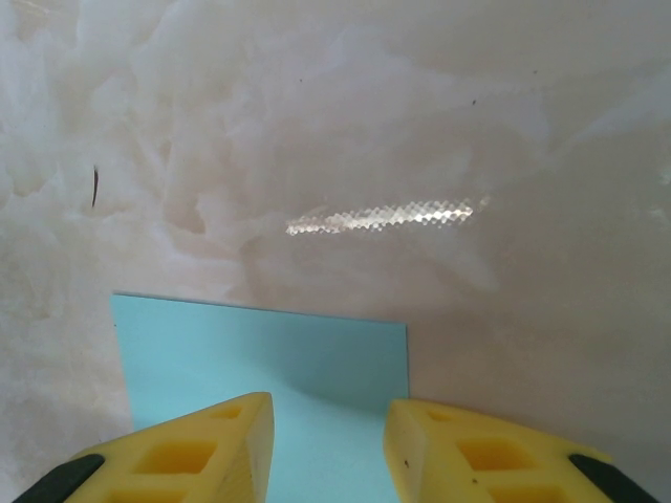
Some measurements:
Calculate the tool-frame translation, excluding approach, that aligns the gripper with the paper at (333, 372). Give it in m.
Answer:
0.001 meters to the left, then 0.006 meters up
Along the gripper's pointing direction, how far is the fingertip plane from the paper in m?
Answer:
approx. 0.006 meters
